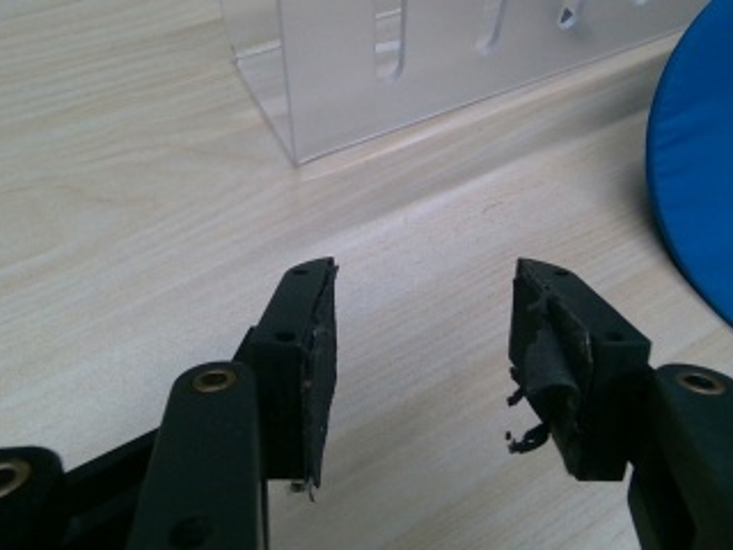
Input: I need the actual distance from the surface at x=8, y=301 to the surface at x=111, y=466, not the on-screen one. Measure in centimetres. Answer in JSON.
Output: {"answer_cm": 11.4}
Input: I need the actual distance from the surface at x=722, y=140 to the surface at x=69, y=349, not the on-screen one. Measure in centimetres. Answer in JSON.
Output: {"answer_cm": 21.8}
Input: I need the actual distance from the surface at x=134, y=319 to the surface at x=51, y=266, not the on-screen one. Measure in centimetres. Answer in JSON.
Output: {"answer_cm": 3.4}
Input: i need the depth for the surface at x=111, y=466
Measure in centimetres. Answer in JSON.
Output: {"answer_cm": 6.5}
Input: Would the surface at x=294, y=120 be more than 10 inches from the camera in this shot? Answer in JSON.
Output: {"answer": false}
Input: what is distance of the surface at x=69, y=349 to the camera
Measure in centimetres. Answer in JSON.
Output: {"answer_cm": 14.3}
